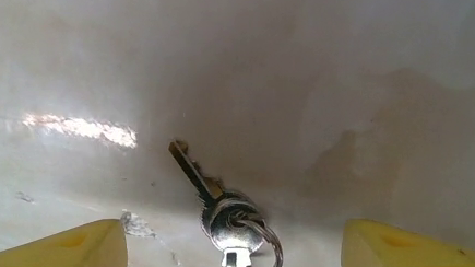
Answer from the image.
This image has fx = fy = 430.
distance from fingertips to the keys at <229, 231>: 1.3 cm
